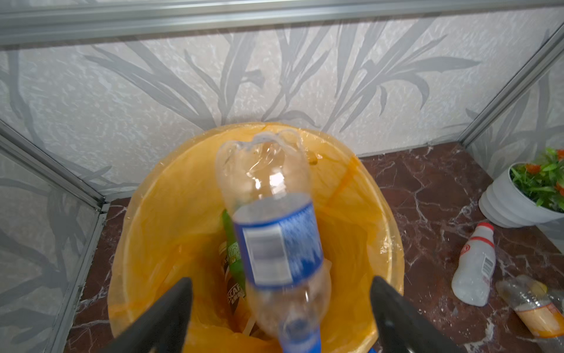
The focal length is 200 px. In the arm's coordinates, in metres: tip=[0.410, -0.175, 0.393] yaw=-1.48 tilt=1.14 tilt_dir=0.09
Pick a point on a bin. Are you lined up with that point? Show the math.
Bin: pixel (173, 236)
Going straight down, the gripper lands at: (280, 329)
Offset right in the image ≈ -0.138 m
Offset up in the image ≈ 0.081 m
Image right, in the arm's axes = (cos(yaw), sin(yaw)) = (cos(-1.48), sin(-1.48)) = (0.091, -0.996)
Image up, in the arm's axes = (-sin(yaw), cos(yaw)) = (0.996, 0.091)
Move = offset right × image right + offset up × image up = -0.138 × (0.091, -0.996) + 0.081 × (0.996, 0.091) = (0.068, 0.145) m
Goal = tip + move = (0.410, -0.175) + (0.068, 0.145) = (0.478, -0.030) m
Length of the move = √(0.068² + 0.145²) = 0.160 m
Lined up (within 0.02 m)? 0.160 ≥ 0.02, so no
